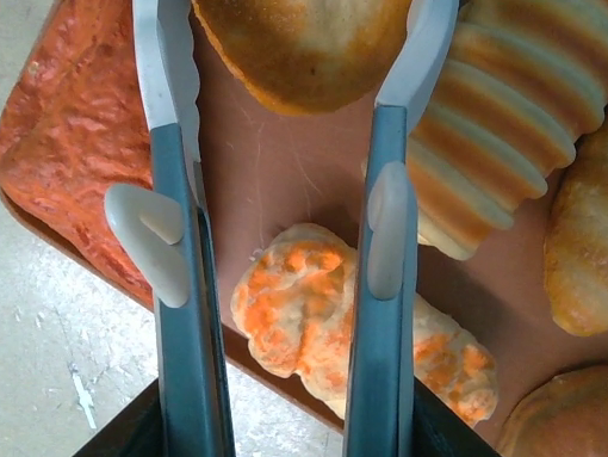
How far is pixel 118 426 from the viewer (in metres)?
0.069

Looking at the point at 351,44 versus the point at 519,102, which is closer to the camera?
the point at 351,44

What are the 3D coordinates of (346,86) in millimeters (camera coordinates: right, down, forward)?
(13, -43, 143)

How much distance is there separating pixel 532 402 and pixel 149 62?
0.205 meters

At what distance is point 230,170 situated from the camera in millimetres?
212

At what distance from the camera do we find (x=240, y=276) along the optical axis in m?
0.219

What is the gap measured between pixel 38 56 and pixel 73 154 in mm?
55

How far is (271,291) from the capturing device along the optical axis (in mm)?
174

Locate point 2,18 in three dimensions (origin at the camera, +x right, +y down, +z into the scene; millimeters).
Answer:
(-143, -100, 214)

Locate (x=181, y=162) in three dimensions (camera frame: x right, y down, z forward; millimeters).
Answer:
(-25, -13, 94)

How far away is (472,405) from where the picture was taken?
17.7cm

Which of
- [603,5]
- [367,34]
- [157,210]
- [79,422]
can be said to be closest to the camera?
[157,210]

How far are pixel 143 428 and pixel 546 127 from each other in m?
0.156

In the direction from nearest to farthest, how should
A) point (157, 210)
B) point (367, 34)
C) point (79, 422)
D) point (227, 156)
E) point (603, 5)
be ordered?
point (157, 210), point (367, 34), point (603, 5), point (227, 156), point (79, 422)

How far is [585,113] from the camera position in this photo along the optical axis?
6.54 inches

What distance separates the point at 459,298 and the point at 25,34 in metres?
0.236

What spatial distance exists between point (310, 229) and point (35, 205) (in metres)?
0.111

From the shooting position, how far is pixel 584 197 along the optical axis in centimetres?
17.9

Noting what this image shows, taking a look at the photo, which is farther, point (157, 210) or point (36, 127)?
point (36, 127)

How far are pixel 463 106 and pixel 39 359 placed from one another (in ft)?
0.770

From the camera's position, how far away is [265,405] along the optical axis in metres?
0.230

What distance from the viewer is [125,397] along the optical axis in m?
0.236
